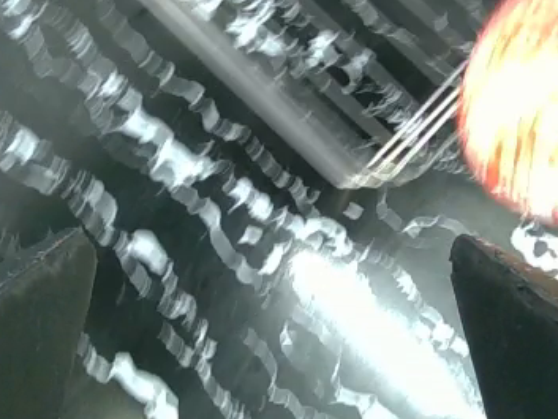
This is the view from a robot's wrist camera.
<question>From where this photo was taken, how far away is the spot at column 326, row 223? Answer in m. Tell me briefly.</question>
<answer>The camera is separated from the spot at column 326, row 223 by 0.402 m.</answer>
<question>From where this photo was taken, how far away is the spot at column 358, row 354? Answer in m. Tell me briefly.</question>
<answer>The camera is separated from the spot at column 358, row 354 by 0.392 m.</answer>
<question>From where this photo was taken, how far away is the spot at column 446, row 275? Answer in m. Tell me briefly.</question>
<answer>The camera is separated from the spot at column 446, row 275 by 0.409 m.</answer>
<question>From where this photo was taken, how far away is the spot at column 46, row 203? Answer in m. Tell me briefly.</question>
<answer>The camera is separated from the spot at column 46, row 203 by 0.377 m.</answer>
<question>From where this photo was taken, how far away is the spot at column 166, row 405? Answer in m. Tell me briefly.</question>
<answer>The camera is separated from the spot at column 166, row 405 by 0.369 m.</answer>
